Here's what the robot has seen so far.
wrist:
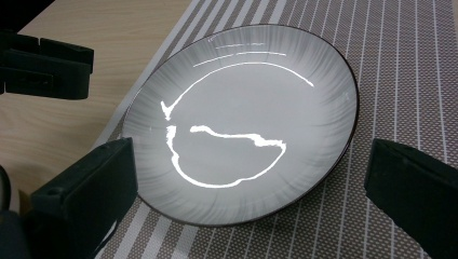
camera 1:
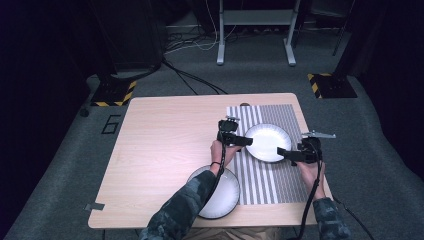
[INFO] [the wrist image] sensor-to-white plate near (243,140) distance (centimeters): 19.2
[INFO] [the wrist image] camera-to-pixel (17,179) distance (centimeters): 25.3
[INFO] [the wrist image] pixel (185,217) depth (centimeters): 14.2
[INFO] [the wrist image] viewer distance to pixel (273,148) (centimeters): 17.8
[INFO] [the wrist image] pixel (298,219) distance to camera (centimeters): 14.9
